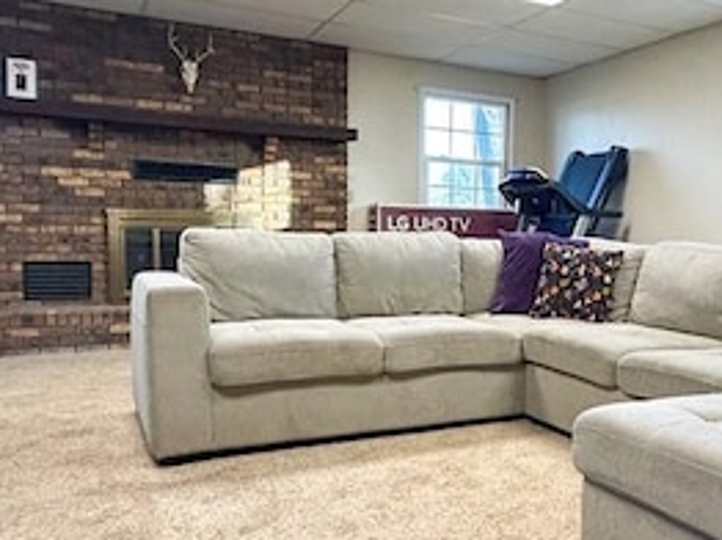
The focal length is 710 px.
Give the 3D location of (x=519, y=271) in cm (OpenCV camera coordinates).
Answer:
(84, 1, 352)

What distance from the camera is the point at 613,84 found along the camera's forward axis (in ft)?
18.5

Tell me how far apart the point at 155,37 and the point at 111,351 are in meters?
2.30

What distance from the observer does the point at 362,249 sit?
134 inches

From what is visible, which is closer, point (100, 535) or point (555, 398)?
point (100, 535)

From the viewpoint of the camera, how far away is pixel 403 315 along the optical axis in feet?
11.0

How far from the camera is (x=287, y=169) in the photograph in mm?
5930

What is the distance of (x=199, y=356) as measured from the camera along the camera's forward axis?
8.47ft

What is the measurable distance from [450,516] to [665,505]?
837 millimetres

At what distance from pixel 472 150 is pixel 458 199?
0.49 metres

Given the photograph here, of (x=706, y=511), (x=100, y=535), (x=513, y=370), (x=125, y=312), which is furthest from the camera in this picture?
(x=125, y=312)

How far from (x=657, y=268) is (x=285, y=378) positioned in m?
1.74

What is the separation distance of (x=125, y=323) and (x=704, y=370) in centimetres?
420

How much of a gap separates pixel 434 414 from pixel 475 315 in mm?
791

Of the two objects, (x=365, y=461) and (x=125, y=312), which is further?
(x=125, y=312)

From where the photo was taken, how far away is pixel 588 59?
578 cm

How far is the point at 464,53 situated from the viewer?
5902mm

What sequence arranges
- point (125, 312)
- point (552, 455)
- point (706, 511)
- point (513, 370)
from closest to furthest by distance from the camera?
point (706, 511), point (552, 455), point (513, 370), point (125, 312)

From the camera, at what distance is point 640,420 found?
1.41m

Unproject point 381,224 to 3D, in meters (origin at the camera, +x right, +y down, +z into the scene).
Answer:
(0.24, -0.38, 6.04)

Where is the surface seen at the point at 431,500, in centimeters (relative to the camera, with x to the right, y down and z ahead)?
(23, 70, 213)

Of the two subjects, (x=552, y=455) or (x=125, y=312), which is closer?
(x=552, y=455)

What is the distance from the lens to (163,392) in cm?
254
